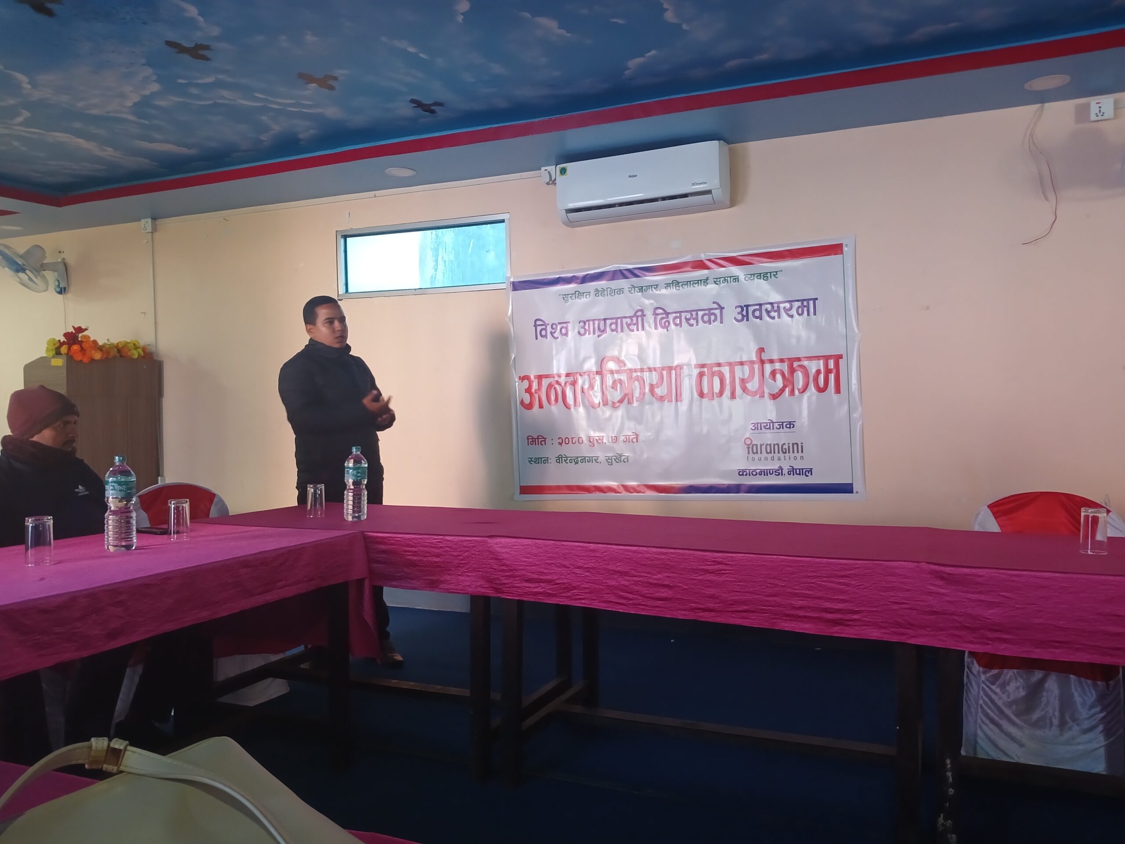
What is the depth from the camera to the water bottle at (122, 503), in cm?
252.7
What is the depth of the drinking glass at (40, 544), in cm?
226.0
